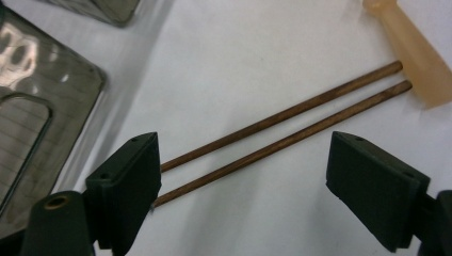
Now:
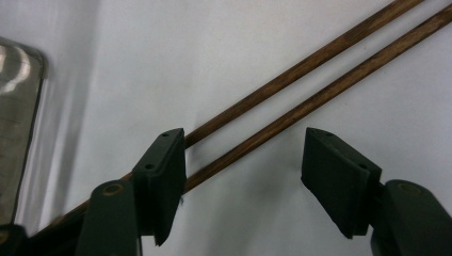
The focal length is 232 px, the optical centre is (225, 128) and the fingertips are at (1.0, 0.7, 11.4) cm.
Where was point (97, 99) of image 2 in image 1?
[137, 111]
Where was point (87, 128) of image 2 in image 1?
[124, 131]
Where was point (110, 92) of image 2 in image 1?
[148, 107]
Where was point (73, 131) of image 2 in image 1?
[112, 132]
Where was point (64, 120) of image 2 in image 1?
[108, 122]
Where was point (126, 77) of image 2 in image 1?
[162, 99]
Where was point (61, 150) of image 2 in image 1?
[100, 145]
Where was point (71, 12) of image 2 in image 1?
[133, 48]
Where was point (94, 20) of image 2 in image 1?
[147, 56]
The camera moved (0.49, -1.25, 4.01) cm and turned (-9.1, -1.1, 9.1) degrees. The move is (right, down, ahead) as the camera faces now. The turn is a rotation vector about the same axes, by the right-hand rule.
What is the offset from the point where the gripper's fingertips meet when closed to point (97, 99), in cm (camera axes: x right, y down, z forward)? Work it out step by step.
Match in image 1: (137, 111)
Lens distortion: small
Without the rotation = (137, 111) rotated by (9.1, 1.1, -9.1) degrees = (136, 88)
Disparity in x = 136 - 97 = 39 px
Pixels from centre = 136 - 225 = -89 px
Depth = (focal length * move right - pixels from centre * move ahead) / disparity = (232 * 0.49 - (-89) * 4.01) / 39 = (113.68 - (-356.89)) / 39 = 470.57 / 39 = 12.1 cm
Right of the camera = (x - centre x) * depth / focal length = (97 - 225) * 12.1 / 232 = -6.7 cm
Down from the camera = (y - centre y) * depth / focal length = (99 - 128) * 12.1 / 232 = -1.5 cm
From the fingertips = (right, down, depth) - fingertips = (-6.7, -1.5, 12.1) - (1.0, 0.7, 11.4) = (-7.7, -2.2, 0.7) cm
Between the fingers? no
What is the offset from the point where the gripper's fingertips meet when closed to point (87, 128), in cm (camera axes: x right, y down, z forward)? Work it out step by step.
Match in image 1: (124, 131)
Lens distortion: small
Without the rotation = (124, 131) rotated by (9.1, 1.1, -9.1) degrees = (128, 110)
Disparity in x = 128 - 87 = 41 px
Pixels from centre = 128 - 225 = -97 px
Depth = (focal length * move right - pixels from centre * move ahead) / disparity = (232 * 0.49 - (-97) * 4.01) / 41 = (113.68 - (-388.97)) / 41 = 502.65 / 41 = 12.3 cm
Right of the camera = (x - centre x) * depth / focal length = (87 - 225) * 12.3 / 232 = -7.3 cm
Down from the camera = (y - centre y) * depth / focal length = (128 - 128) * 12.3 / 232 = 0.0 cm
From the fingertips = (right, down, depth) - fingertips = (-7.3, 0.0, 12.3) - (1.0, 0.7, 11.4) = (-8.3, -0.7, 0.9) cm
Between the fingers? no
